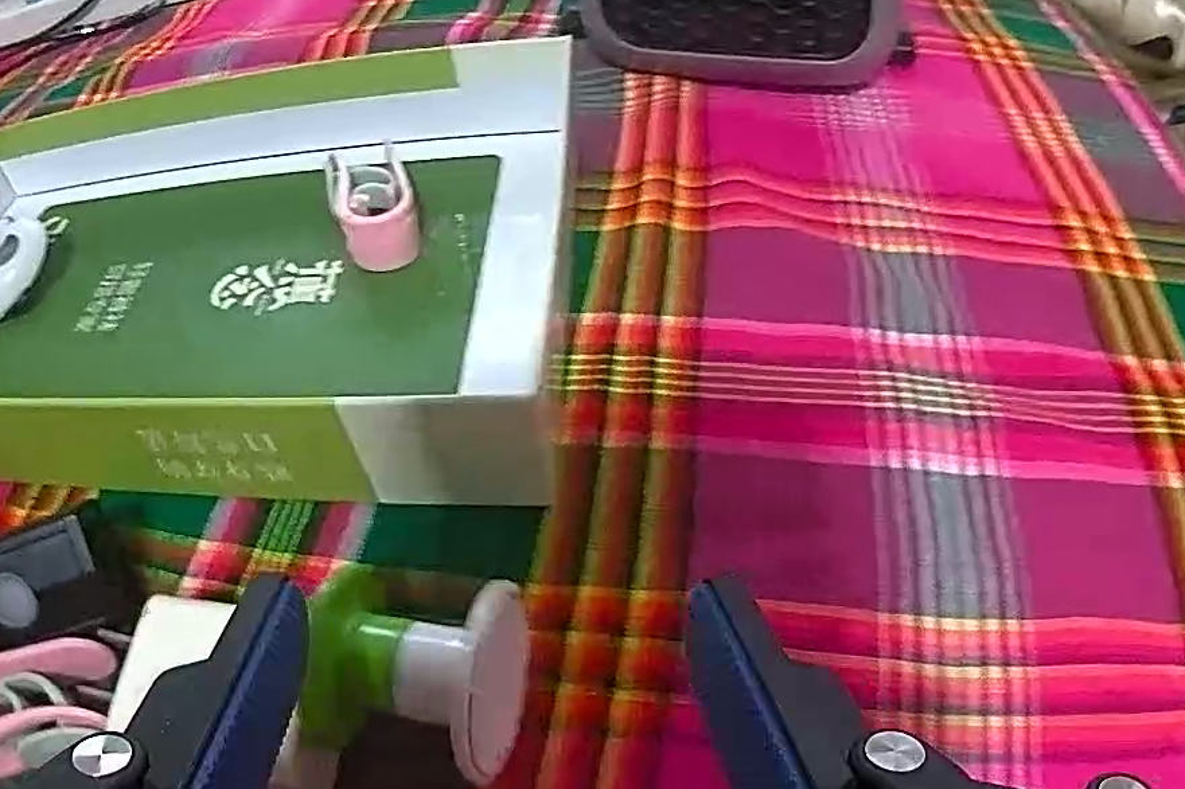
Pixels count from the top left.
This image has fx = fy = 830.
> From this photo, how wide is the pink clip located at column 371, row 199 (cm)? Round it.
2 centimeters
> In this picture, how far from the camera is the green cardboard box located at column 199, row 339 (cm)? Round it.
22 centimeters
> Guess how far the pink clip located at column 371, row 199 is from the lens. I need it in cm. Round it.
23 centimeters
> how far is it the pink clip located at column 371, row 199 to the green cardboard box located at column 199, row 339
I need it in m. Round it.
0.06 meters
